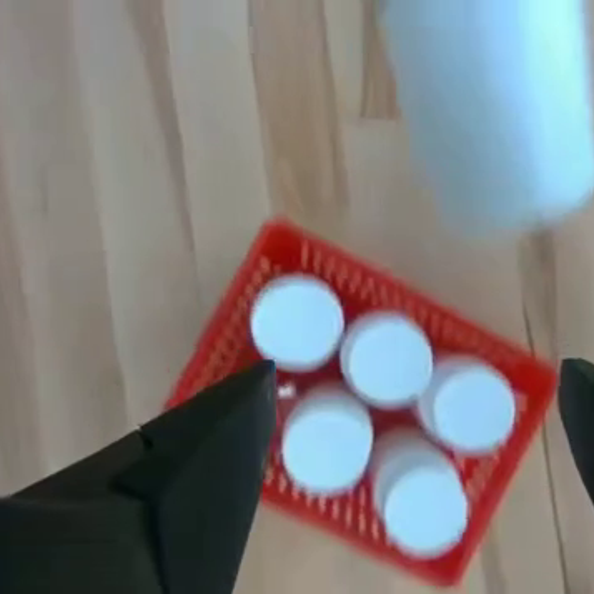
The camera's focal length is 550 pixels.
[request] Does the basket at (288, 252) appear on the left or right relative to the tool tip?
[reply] left
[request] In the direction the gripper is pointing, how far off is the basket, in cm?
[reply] 14.0
